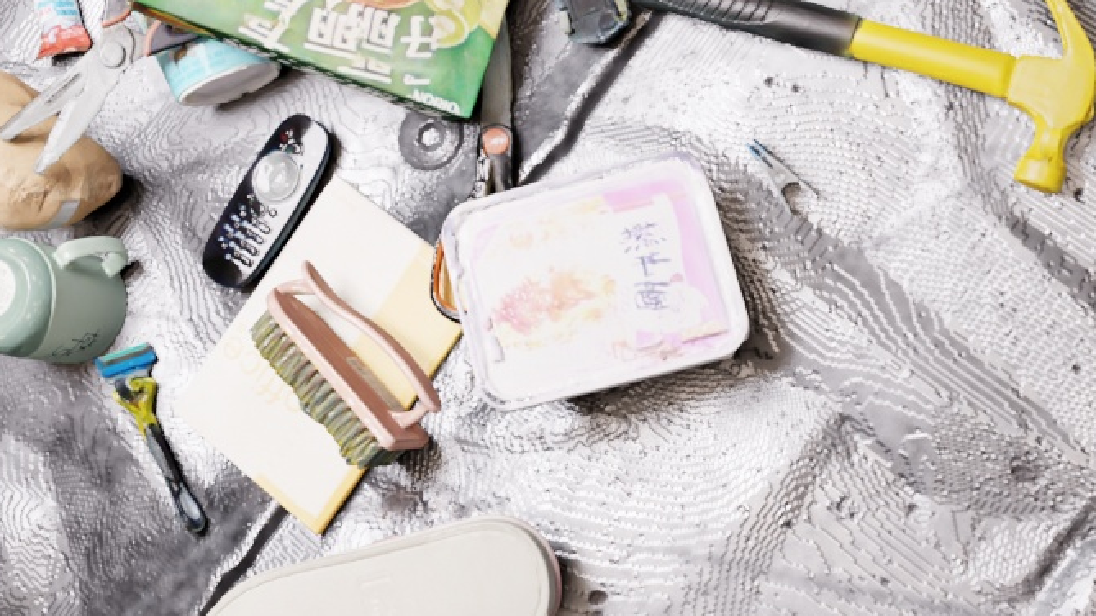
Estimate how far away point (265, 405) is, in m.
1.043
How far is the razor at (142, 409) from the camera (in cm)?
107.1
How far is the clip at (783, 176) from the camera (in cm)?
96.7
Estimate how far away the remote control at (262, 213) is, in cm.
107.6
